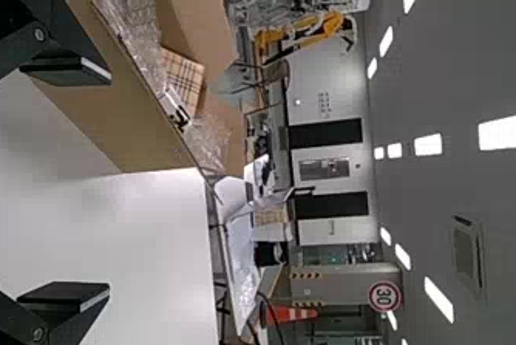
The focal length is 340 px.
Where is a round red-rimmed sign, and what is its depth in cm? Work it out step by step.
Pixel: (385, 294)
Endpoints: (370, 297), (400, 297)
Apparent size = 400 - 370 = 30 px
True size: about 44.1 cm
Depth = focal length * true size / apparent size = 340 * 44.1 / 30 = 499.8 cm
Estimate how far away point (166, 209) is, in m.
0.60
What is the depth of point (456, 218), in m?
4.22
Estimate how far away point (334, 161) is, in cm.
1082.3
